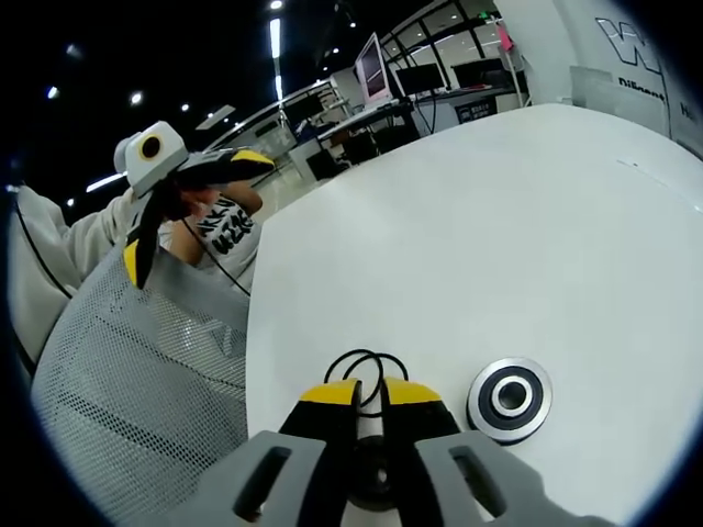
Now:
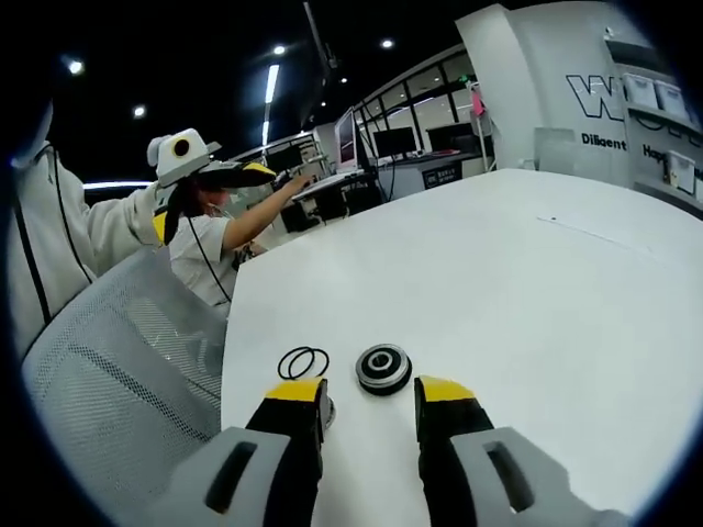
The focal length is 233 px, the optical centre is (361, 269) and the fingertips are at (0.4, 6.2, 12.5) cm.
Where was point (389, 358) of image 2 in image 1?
[526, 391]
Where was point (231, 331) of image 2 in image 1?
[252, 310]
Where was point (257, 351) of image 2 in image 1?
[285, 341]
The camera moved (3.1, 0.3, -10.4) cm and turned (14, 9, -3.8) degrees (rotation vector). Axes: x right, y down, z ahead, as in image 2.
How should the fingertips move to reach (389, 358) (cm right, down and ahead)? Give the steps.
In image 1: (526, 391)
Lens distortion: too large to triangulate
Depth by eye ≈ 16.7 cm
Right of the camera ≈ 2.1 cm
Down from the camera ≈ 6.8 cm
Offset = (right, down, depth) − fingertips = (2.1, 6.8, 16.7) − (0.4, 6.2, 12.5) = (1.7, 0.6, 4.2) cm
Between the fingers? no
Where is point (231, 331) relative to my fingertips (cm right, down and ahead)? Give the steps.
In image 1: (252, 310)
Lens distortion: too large to triangulate
Depth by eye ≈ 29.9 cm
Right of the camera ≈ -19.3 cm
Down from the camera ≈ 9.2 cm
Offset = (right, down, depth) − fingertips = (-19.3, 9.2, 29.9) − (0.4, 6.2, 12.5) = (-19.7, 3.0, 17.4) cm
Between the fingers? no
